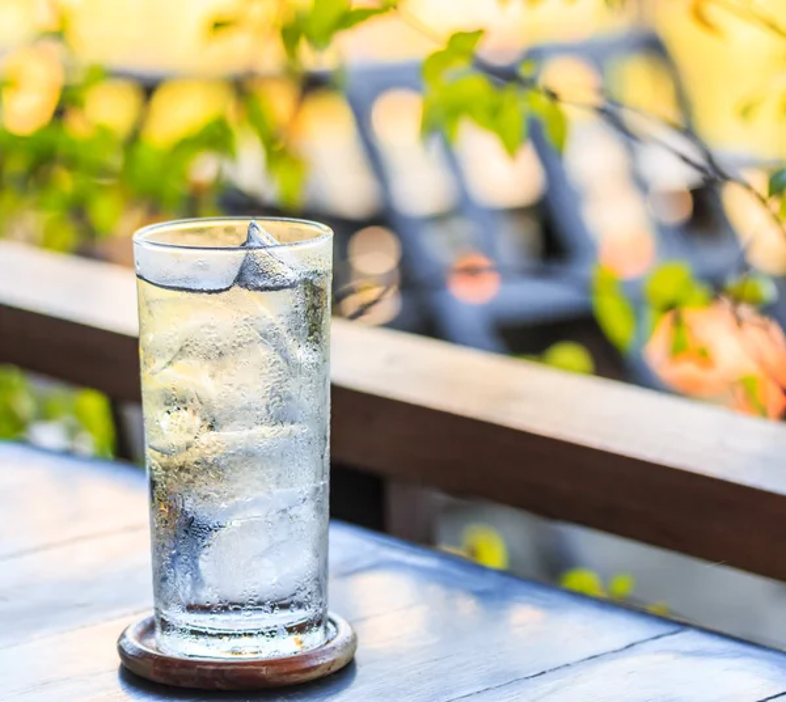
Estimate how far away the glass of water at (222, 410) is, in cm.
105.9
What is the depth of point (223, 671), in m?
1.06
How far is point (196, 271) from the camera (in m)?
1.05
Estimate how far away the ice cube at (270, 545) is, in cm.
106.0
